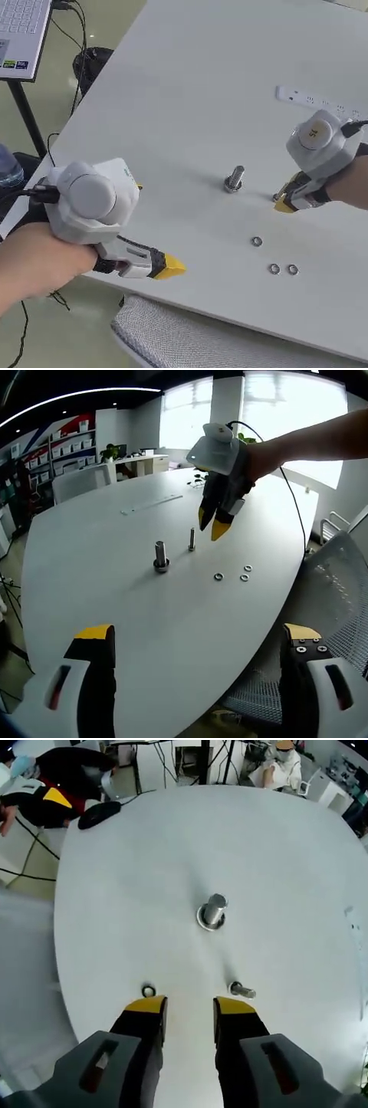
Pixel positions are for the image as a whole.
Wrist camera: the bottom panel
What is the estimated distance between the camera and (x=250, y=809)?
299 mm

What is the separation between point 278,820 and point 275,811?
4.8 centimetres

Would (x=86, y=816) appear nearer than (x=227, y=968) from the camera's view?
No

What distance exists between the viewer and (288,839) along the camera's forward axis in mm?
275

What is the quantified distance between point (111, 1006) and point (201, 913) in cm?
17.8

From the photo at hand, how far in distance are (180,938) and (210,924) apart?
0.145 feet

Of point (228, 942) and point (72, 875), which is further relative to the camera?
point (72, 875)

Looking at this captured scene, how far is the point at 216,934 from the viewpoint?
215 mm

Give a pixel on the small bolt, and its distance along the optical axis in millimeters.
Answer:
[240,989], 167 millimeters

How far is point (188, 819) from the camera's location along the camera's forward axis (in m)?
0.279

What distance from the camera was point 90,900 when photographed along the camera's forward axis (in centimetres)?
22.9

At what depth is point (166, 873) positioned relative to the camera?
0.241 meters

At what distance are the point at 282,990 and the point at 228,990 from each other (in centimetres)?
8.7

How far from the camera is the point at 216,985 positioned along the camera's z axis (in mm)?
197

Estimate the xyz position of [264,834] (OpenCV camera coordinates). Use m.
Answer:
(0.169, -0.188, 0.274)

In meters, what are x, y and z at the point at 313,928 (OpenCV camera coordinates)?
(0.227, 0.007, 0.218)

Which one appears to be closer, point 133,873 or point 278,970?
point 278,970

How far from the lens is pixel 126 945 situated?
21.0 cm
